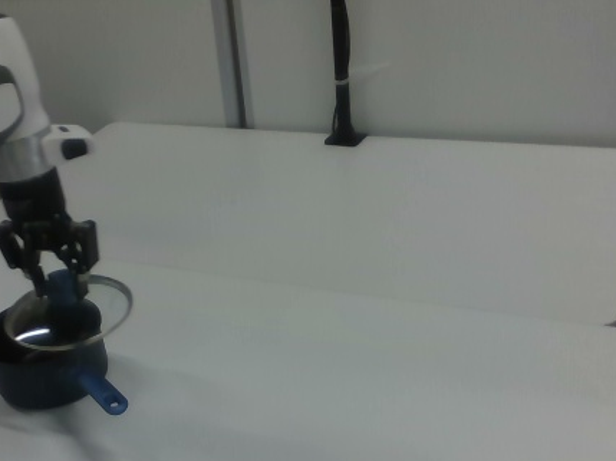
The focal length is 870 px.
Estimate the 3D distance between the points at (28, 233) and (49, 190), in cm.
7.1
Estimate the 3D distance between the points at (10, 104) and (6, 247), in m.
0.235
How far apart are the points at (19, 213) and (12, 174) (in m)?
0.053
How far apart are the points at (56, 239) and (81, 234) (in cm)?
4.0
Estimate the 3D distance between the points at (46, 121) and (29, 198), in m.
0.094
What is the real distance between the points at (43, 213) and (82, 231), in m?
0.051
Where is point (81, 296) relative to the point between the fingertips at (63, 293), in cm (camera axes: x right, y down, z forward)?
2.6, 0.4, -2.4
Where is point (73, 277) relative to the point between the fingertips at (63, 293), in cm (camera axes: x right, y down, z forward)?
1.9, -1.9, -3.7
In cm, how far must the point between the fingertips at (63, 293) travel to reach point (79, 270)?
5.7
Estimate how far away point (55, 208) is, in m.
1.053
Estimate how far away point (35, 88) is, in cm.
99.2
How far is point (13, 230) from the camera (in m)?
1.097
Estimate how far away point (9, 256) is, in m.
1.122
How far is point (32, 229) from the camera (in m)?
1.084
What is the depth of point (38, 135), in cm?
100.3
